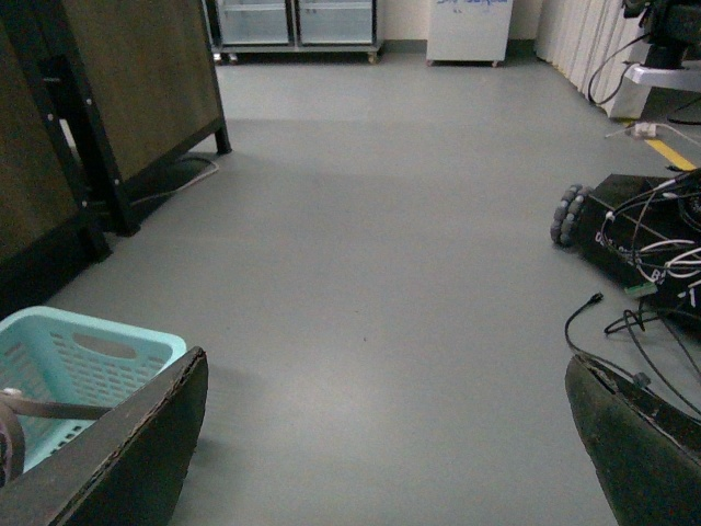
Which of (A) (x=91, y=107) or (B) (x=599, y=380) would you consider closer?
(B) (x=599, y=380)

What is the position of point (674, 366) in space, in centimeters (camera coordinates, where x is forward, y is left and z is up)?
(77.4, -57.9, -17.6)

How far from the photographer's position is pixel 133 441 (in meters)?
0.070

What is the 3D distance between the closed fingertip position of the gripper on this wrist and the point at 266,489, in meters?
0.604

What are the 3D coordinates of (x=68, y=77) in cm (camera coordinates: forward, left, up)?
(98.8, 64.7, 43.7)

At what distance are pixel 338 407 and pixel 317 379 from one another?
7.1cm

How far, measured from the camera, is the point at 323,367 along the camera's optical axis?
799mm

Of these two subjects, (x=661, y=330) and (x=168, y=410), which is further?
(x=661, y=330)

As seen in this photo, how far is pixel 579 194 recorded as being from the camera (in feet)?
3.389

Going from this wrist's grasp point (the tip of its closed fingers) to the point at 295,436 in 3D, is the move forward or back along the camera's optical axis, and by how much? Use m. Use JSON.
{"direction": "forward", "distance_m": 0.583}

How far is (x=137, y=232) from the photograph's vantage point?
4.007 ft

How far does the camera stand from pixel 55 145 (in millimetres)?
961

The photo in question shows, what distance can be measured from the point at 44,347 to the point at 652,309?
104.4cm

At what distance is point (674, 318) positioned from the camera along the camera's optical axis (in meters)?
0.825

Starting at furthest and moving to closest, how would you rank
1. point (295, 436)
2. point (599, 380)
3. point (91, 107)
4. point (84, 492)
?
point (91, 107), point (295, 436), point (599, 380), point (84, 492)

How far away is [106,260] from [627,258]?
47.47 inches

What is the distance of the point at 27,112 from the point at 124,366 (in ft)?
2.102

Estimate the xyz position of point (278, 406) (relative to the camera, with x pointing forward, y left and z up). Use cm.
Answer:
(73.0, 12.1, -23.1)

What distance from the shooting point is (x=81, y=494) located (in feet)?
0.196

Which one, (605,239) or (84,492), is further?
(605,239)

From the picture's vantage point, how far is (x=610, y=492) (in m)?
0.085

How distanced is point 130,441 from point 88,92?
1.208 meters

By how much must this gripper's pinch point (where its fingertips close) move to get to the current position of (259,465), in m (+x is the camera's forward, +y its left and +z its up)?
(0.545, 0.145, -0.270)

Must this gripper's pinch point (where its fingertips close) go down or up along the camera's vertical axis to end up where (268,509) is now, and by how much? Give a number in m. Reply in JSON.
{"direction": "down", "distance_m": 0.307}

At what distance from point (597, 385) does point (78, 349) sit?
707 mm

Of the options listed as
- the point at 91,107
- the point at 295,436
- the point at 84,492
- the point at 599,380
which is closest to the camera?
the point at 84,492

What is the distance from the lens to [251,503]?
1.965 feet
